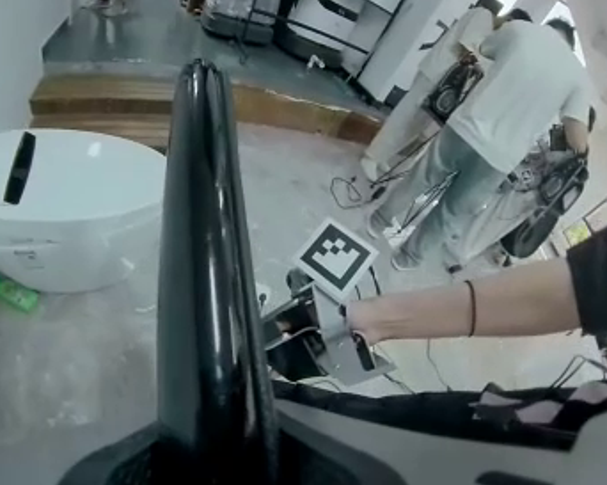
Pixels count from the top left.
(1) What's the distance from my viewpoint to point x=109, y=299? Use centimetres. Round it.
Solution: approx. 83 cm
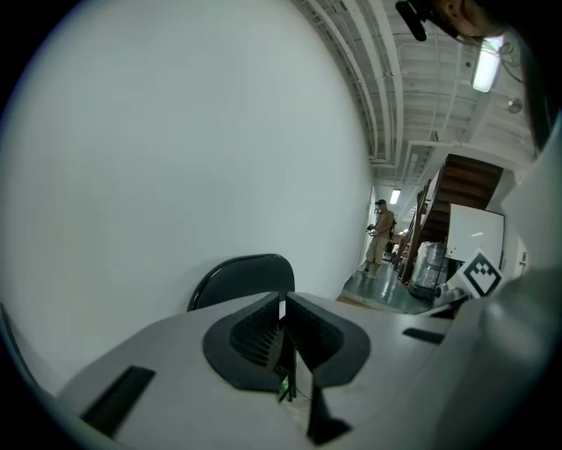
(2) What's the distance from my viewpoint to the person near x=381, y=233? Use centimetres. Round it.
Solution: approx. 272 cm
